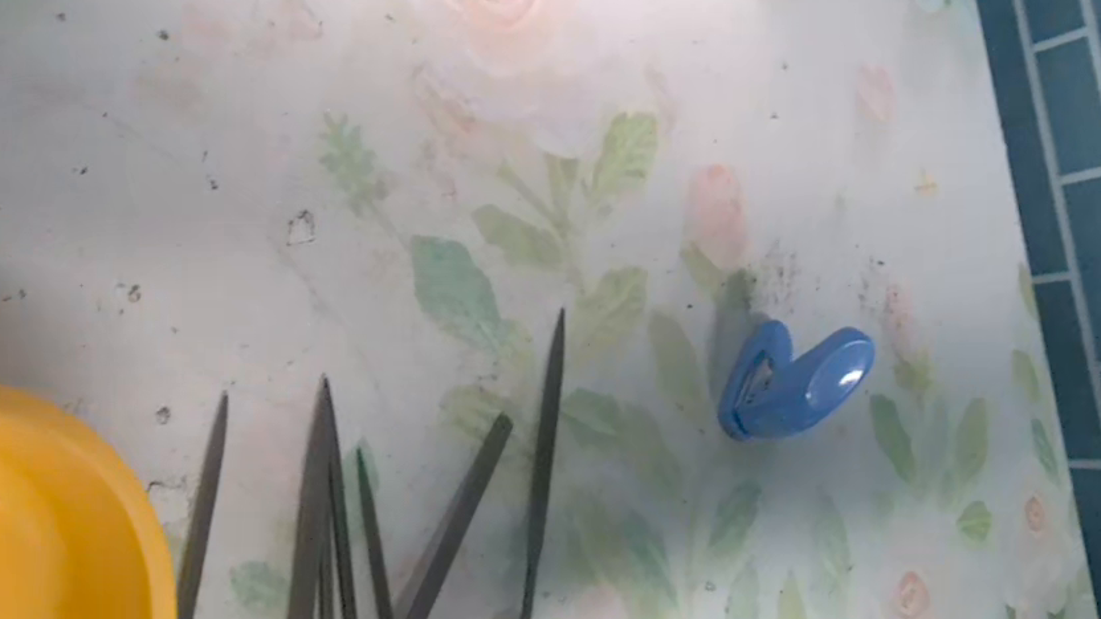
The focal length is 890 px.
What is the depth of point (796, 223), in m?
0.48
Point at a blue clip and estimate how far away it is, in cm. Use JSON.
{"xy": [783, 390], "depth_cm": 39.8}
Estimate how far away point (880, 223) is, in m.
0.53
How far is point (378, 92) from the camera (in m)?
0.34
